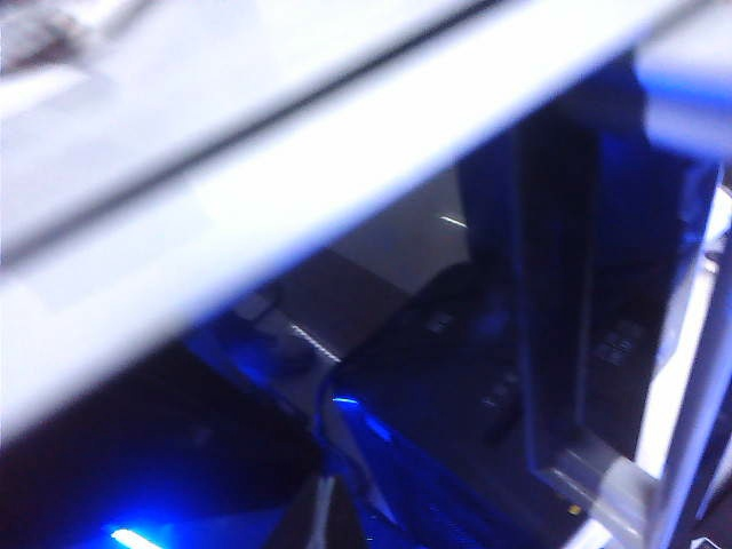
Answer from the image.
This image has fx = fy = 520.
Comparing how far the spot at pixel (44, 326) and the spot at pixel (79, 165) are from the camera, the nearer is the spot at pixel (44, 326).
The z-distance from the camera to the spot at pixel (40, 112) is 0.126 m.
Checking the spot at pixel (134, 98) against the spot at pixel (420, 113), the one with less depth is the spot at pixel (420, 113).
